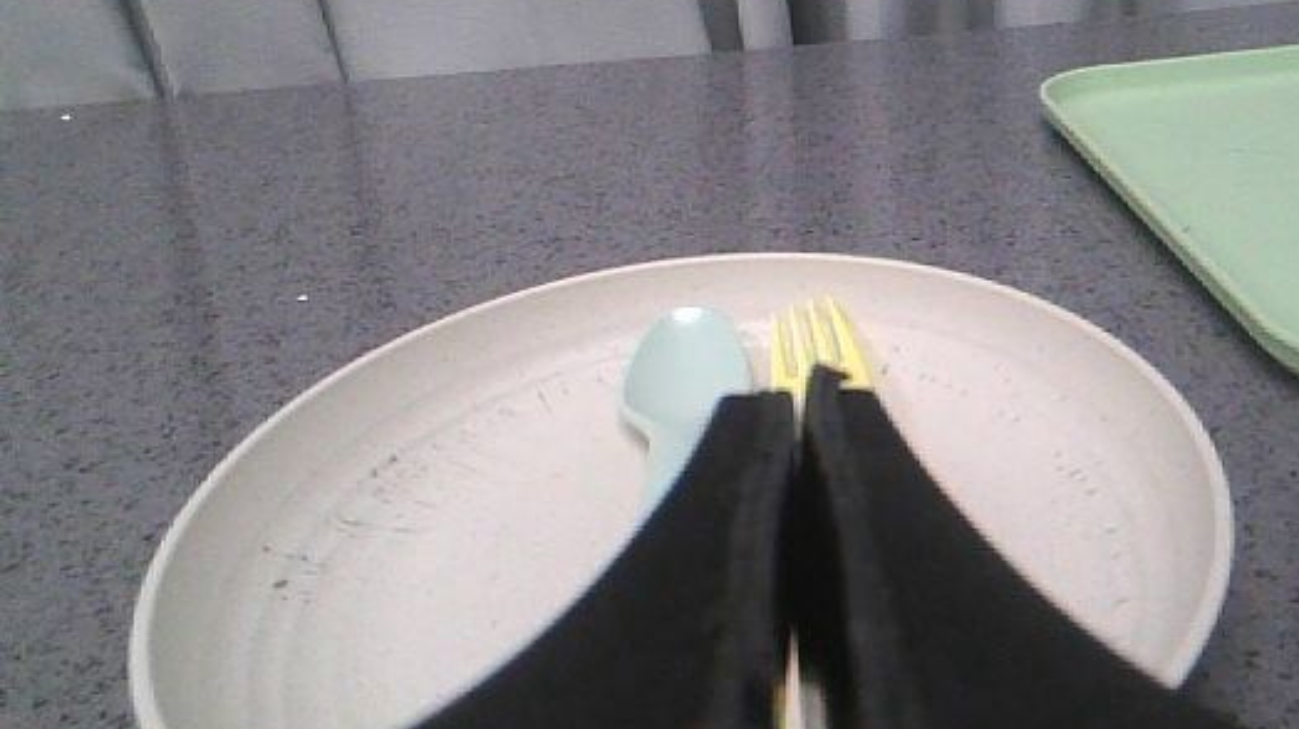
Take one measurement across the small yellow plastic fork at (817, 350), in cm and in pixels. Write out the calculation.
Actual span ≈ 2.4 cm
Endpoints: (770, 364), (858, 339)
Span in the image = √((858 − 770)² + (364 − 339)²) = 91 px
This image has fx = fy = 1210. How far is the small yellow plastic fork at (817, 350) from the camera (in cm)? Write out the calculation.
Distance = focal length × actual span ÷ span in the image = 1210 × 2.4 ÷ 91 = 31.9 cm
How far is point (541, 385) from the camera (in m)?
0.31
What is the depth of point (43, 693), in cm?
23.3
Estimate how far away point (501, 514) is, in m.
0.27
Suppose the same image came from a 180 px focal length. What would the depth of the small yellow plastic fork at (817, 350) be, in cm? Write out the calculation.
Distance = focal length × actual span ÷ span in the image = 180 × 2.4 ÷ 91 = 4.7 cm
